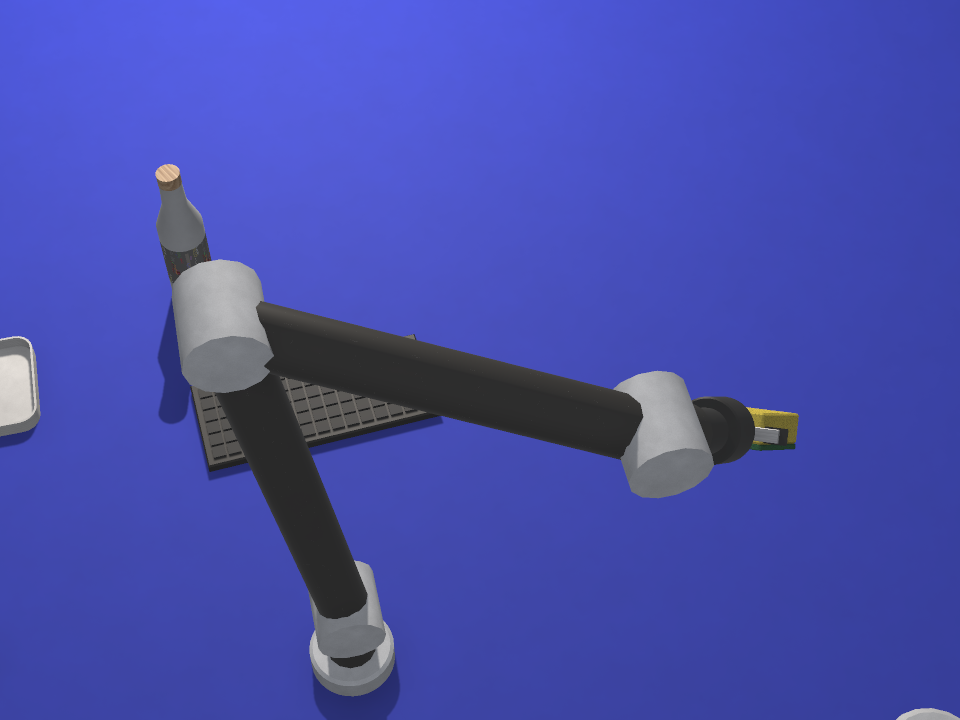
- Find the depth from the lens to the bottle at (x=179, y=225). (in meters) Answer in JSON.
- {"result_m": 1.94}
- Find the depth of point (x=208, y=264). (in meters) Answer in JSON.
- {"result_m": 1.22}
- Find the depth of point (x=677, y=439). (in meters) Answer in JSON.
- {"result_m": 1.23}
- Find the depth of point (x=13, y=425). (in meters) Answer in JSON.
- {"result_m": 1.93}
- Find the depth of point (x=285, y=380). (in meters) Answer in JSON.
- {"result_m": 1.97}
